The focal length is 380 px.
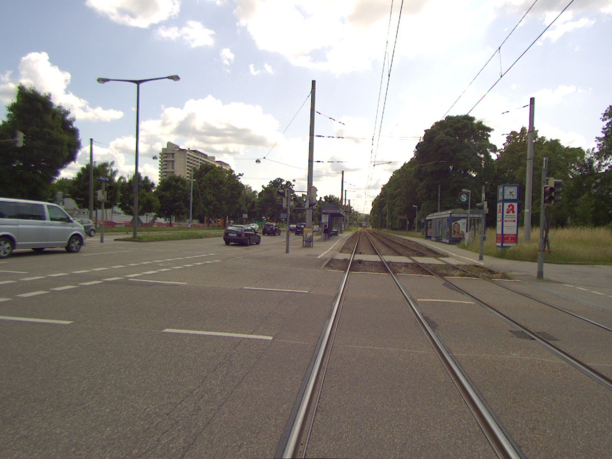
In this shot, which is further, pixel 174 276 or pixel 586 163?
pixel 586 163

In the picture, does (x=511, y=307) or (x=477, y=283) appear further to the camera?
(x=477, y=283)

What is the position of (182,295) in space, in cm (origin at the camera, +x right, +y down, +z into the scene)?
(-237, 121, 725)

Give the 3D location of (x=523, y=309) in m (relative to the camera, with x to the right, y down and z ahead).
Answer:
(4.08, 1.44, 6.99)

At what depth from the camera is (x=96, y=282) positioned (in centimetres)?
820

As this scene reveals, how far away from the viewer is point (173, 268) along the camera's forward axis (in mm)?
10964

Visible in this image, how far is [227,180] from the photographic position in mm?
78175

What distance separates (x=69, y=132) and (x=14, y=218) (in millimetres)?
26801

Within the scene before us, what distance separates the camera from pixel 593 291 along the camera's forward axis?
9309 mm

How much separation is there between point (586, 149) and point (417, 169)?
78.6ft

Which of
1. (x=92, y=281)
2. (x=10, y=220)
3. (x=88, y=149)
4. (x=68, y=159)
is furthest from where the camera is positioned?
(x=88, y=149)

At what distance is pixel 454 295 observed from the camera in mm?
8165

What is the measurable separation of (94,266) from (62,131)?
30441 millimetres

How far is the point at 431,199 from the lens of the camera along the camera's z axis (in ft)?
202

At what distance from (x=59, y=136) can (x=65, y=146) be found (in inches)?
101

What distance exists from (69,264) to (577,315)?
1233 cm

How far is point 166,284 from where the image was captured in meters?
8.33

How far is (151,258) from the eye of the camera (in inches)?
524

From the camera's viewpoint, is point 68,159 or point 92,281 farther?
point 68,159

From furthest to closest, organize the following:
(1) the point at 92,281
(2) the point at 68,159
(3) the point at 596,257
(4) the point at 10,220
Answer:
(2) the point at 68,159
(3) the point at 596,257
(4) the point at 10,220
(1) the point at 92,281

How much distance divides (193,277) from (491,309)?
6753 millimetres

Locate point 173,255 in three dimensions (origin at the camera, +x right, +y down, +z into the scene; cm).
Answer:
(-516, 98, 1480)

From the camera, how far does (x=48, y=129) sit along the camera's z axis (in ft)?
102
